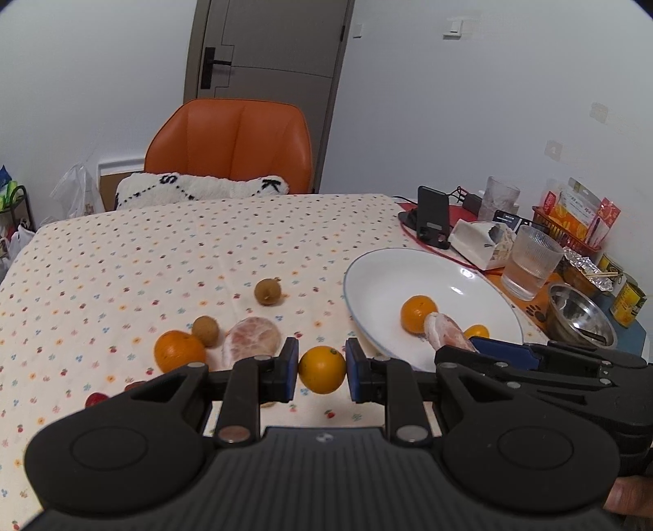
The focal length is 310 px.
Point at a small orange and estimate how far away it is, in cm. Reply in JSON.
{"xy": [323, 370], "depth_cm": 13.3}
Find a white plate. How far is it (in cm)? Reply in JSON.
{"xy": [380, 270], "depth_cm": 35.5}
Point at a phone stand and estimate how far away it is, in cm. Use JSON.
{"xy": [433, 217], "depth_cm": 51.1}
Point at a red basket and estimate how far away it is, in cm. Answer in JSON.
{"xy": [571, 229], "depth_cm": 59.4}
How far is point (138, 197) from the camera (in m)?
0.652
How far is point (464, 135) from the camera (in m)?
0.943
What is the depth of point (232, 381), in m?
0.086
